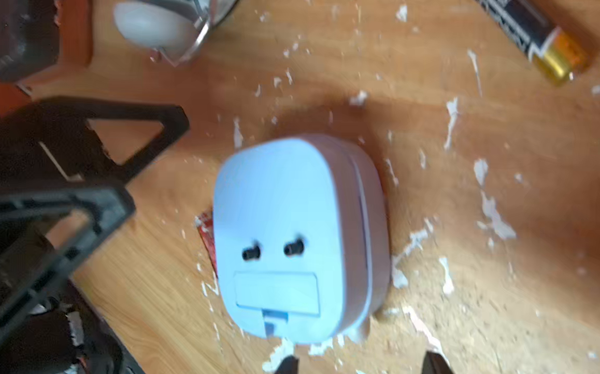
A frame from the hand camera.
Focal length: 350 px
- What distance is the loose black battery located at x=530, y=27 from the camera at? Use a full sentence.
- The camera sees the loose black battery located at x=530, y=27 at a depth of 4.3 in.
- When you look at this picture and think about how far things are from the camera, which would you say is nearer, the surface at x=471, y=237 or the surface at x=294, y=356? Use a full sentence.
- Of the two, the surface at x=471, y=237 and the surface at x=294, y=356, the one nearest the camera is the surface at x=471, y=237.
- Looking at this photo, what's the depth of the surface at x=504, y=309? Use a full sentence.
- Looking through the camera, the surface at x=504, y=309 is about 5.2 in away.
